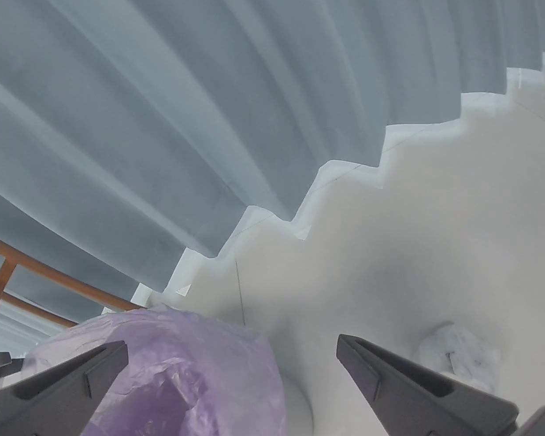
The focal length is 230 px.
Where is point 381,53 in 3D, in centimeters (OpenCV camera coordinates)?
(20.7, -29.6, 35.5)

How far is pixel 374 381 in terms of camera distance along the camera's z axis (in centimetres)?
6.8

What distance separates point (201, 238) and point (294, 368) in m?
0.309

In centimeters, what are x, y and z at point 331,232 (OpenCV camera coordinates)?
(11.7, 2.7, 44.9)

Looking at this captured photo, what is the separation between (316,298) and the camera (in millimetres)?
382

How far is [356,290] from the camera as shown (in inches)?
14.12

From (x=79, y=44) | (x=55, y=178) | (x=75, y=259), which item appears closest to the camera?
(x=79, y=44)

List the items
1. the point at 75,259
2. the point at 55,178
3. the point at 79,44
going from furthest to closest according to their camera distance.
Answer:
the point at 75,259, the point at 55,178, the point at 79,44

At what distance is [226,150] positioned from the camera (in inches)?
14.31

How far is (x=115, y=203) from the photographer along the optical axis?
0.420 meters

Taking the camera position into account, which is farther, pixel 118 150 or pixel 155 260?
pixel 155 260

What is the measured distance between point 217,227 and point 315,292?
247 mm

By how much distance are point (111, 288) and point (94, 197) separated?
311 millimetres

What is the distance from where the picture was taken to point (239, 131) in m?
0.330

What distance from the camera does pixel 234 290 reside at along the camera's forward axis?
47.0cm

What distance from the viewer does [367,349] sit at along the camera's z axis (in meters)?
0.078

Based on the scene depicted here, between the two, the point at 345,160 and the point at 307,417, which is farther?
the point at 345,160

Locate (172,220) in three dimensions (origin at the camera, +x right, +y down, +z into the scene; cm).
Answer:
(-19.2, 0.3, 41.2)

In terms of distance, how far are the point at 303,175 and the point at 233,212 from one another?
0.580 feet

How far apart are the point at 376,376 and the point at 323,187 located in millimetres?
486

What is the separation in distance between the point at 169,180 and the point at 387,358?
418 millimetres

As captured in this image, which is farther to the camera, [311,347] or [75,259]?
[75,259]

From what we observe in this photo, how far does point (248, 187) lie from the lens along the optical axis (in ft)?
1.478
